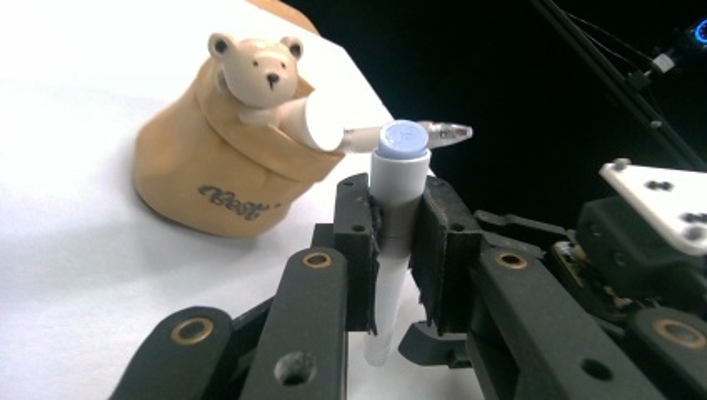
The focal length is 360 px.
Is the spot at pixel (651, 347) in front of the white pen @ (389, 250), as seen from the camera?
Yes

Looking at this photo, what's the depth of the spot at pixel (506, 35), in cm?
The camera is 104.9 cm from the spot at pixel (506, 35).

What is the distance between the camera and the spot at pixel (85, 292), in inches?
Close to 5.4 in.

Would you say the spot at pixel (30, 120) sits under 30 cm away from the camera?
Yes

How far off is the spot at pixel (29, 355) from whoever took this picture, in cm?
11.6 cm, roughly.

